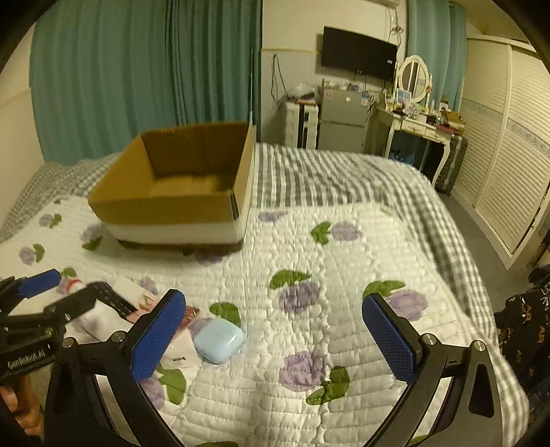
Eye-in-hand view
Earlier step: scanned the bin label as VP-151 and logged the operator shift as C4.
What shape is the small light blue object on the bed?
It is rounded, like a smooth pebble.

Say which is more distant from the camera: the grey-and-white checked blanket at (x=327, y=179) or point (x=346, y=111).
point (x=346, y=111)

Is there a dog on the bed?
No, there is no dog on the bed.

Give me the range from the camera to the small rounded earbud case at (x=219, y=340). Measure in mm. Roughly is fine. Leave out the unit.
187

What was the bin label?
VP-151

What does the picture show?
A gripper with blue-padded jaws is over a floral bedspread holding an open cardboard box and some small items, with curtains, a wall-mounted screen and a dressing table behind.

